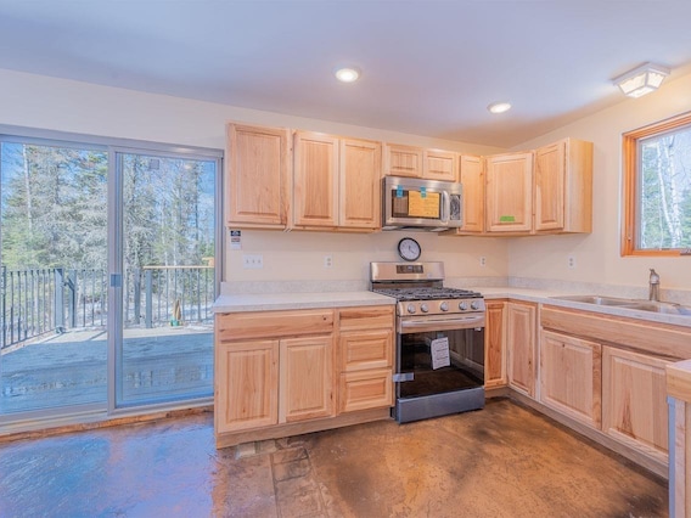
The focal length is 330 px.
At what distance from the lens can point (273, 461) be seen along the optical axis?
2.02 m

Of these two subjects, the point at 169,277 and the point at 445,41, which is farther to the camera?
the point at 169,277

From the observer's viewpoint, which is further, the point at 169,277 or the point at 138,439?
the point at 169,277

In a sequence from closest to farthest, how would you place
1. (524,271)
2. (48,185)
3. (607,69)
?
(607,69) < (48,185) < (524,271)

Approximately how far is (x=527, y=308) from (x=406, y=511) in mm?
1759

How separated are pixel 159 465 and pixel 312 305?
4.16 feet

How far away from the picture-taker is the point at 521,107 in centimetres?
262

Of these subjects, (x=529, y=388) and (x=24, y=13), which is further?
(x=529, y=388)

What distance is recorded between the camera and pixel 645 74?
2.00 metres

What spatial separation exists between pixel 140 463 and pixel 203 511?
25.4 inches

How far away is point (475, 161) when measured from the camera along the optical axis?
10.0ft

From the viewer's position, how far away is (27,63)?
2.23m

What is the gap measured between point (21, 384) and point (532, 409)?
3.90 m

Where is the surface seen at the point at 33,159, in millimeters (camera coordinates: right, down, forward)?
(-2221, -708, 2468)

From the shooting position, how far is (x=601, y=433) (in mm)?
2061

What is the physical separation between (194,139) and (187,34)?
903 mm

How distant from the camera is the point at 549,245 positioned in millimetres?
3140

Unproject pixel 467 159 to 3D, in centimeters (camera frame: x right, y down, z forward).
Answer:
(114, -92, 303)

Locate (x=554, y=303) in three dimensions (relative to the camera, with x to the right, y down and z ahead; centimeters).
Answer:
(155, 33, 238)

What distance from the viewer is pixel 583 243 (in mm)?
2796

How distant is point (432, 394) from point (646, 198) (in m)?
2.23

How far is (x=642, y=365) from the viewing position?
1811mm

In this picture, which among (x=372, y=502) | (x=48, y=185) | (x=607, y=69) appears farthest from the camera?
(x=48, y=185)
